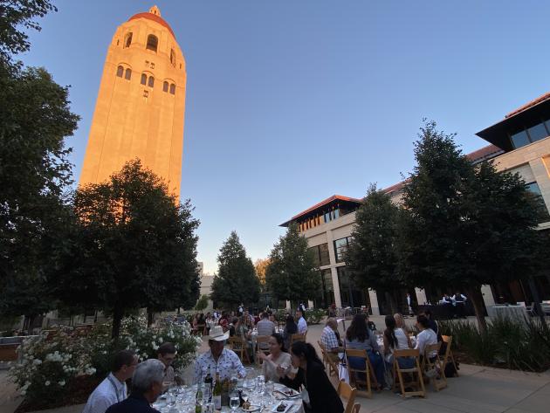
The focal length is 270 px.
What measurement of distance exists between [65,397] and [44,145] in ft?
19.7

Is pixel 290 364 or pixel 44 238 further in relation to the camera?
pixel 44 238

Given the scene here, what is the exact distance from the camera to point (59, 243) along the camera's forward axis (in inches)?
231

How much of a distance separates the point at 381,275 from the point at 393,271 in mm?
716

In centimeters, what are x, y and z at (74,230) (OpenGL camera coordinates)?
(-486, -57, -655)

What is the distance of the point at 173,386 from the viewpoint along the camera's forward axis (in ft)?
15.3

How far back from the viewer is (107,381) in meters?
3.35

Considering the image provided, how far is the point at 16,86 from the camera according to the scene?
5680mm

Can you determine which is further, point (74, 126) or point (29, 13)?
point (74, 126)

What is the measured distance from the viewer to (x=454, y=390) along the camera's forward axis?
5.95 metres

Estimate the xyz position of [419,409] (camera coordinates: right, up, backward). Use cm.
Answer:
(274, -385, -513)

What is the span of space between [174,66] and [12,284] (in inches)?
1704

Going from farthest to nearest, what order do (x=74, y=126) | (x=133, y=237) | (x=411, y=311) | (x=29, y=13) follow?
(x=411, y=311)
(x=74, y=126)
(x=133, y=237)
(x=29, y=13)

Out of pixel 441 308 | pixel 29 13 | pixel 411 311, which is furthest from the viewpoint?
pixel 411 311

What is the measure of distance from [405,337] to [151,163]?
33568 mm

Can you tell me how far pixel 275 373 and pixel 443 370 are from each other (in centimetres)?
427

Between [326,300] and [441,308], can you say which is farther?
[326,300]

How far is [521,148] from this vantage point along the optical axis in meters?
18.6

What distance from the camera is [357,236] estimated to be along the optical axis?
1695cm

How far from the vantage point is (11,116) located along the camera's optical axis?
4.92 metres

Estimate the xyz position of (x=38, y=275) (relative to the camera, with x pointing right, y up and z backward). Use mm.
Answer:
(-4971, -1452, -5684)

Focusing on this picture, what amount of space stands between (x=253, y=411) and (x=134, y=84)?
135 ft

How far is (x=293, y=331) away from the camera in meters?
9.30
